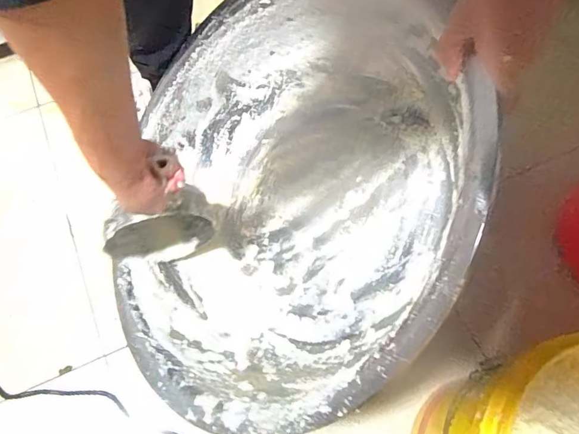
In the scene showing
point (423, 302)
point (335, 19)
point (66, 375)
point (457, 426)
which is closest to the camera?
point (423, 302)

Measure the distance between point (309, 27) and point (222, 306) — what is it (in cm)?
49.6

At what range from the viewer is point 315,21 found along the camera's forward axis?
69.2 centimetres

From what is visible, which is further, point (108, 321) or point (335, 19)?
point (108, 321)

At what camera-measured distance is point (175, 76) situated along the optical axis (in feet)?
2.607

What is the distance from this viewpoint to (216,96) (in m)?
0.837

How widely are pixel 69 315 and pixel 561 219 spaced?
0.990 meters

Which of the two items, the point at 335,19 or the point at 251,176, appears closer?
the point at 335,19

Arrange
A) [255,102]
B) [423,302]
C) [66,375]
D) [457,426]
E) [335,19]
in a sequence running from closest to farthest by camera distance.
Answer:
[423,302] < [457,426] < [335,19] < [66,375] < [255,102]

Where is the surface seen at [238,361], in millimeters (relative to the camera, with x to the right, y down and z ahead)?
(-80, 218, 673)

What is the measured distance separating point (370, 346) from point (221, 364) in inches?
9.00

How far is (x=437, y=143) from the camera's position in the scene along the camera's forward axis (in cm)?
61.1

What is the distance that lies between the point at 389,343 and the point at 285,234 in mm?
366

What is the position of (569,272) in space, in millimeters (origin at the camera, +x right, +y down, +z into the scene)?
(507, 99, 861)

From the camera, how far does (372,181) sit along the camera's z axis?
0.668m

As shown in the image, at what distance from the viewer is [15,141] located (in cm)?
91.9

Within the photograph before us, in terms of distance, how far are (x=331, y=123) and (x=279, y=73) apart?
0.155 meters

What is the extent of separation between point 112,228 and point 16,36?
394mm

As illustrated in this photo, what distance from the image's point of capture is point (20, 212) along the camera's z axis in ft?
2.863

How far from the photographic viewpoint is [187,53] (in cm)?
76.8

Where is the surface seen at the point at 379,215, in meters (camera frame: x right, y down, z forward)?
(0.127, -0.004, 0.649)

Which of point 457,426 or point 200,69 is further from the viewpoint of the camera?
point 200,69

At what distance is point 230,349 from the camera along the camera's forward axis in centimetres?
70.7
